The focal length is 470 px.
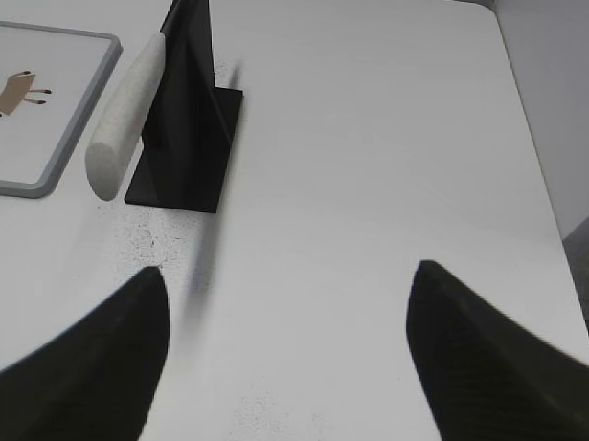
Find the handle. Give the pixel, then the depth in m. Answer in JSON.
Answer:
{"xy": [127, 118], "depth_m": 0.258}

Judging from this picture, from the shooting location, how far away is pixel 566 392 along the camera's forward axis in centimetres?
6.8

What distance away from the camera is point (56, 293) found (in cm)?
35.3

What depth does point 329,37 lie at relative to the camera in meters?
0.548

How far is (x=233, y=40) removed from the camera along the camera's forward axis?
53.3cm

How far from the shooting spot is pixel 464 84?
519mm

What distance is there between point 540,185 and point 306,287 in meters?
0.251

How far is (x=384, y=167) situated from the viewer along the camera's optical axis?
1.456 feet

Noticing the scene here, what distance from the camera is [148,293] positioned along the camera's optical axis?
0.342ft

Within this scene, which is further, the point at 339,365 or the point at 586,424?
the point at 339,365

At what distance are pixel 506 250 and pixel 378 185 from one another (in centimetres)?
12.1

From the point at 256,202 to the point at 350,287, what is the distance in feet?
0.363

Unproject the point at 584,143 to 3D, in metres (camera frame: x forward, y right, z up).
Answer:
(0.408, 0.252, 0.068)

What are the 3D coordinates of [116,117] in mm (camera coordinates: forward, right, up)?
(254, -96, 56)

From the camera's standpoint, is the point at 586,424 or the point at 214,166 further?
the point at 214,166

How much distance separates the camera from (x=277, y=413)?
1.045 ft

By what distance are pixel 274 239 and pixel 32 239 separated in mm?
191

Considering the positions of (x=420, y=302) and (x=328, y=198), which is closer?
(x=420, y=302)
